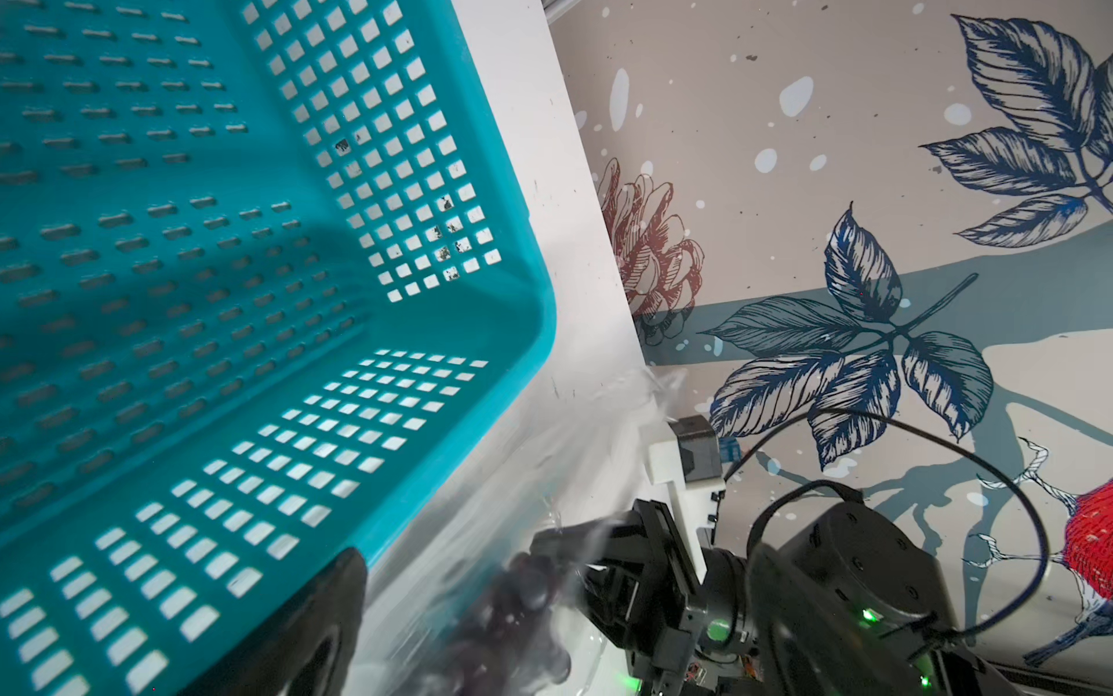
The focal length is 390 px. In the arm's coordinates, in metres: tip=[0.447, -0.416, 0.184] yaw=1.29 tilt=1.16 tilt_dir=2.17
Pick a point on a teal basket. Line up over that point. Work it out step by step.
Teal basket: at (280, 322)
Going straight down, the gripper lands at: (274, 522)
Error right in the image ≈ -0.016 m
Error up in the image ≈ 0.087 m
Image right, in the arm's axes = (cos(yaw), sin(yaw)) = (cos(1.29), sin(1.29)) = (0.277, 0.961)
Image up, in the arm's axes = (-sin(yaw), cos(yaw)) = (-0.961, 0.277)
Move = error right × image right + error up × image up = -0.016 × (0.277, 0.961) + 0.087 × (-0.961, 0.277) = (-0.088, 0.009) m
Target = tip + move = (0.447, -0.416) + (-0.088, 0.009) = (0.359, -0.407) m
Distance to move = √((-0.088)² + 0.009²) = 0.088 m
Already lined up (within 0.02 m)? 0.088 ≥ 0.02, so no
